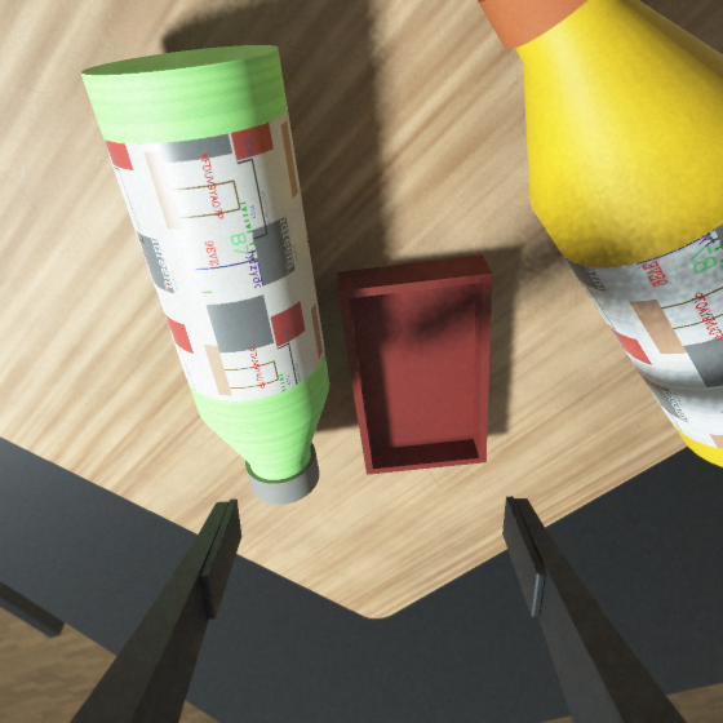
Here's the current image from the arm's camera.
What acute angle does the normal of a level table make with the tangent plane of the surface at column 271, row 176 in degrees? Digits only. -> 37
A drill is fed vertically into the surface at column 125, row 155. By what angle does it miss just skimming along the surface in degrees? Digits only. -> 54
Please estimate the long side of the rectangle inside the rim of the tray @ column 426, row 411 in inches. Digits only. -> 3.5
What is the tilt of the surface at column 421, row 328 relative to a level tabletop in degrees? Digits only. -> 0
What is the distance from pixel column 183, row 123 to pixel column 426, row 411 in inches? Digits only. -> 6.2
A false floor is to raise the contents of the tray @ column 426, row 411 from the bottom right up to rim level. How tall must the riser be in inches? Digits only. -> 0.5
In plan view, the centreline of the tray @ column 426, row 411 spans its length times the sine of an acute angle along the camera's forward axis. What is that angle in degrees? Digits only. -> 83
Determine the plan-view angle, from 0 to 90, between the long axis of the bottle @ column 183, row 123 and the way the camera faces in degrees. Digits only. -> 2
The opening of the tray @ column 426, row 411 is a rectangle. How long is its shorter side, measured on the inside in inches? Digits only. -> 1.9
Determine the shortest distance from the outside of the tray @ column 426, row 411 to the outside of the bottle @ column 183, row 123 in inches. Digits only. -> 0.3
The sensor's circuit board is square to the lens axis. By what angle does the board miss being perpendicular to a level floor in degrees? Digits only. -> 55
